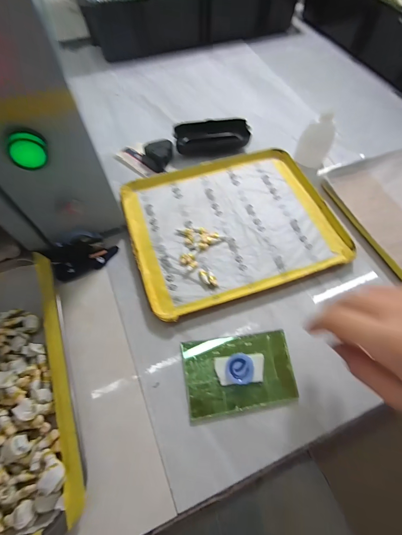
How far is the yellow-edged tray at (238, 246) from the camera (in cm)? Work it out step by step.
Edges: (137, 266), (326, 202)
Actual size ≈ 25.4 cm
Apparent size = √((326 - 137)² + (266 - 202)²) = 200 px
Focal length ≈ 260 px
Depth = focal length × actual size / apparent size = 260 × 25.4 / 200 = 33.0 cm
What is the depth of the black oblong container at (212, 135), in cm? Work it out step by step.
Edges: (175, 141), (251, 134)
Actual size ≈ 11.6 cm
Apparent size = √((251 - 175)² + (141 - 134)²) = 76 px
Depth = focal length × actual size / apparent size = 260 × 11.6 / 76 = 39.7 cm
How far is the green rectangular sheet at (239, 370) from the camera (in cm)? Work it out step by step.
Edges: (185, 384), (293, 369)
Actual size ≈ 10.5 cm
Apparent size = √((293 - 185)² + (384 - 369)²) = 109 px
Depth = focal length × actual size / apparent size = 260 × 10.5 / 109 = 25.0 cm
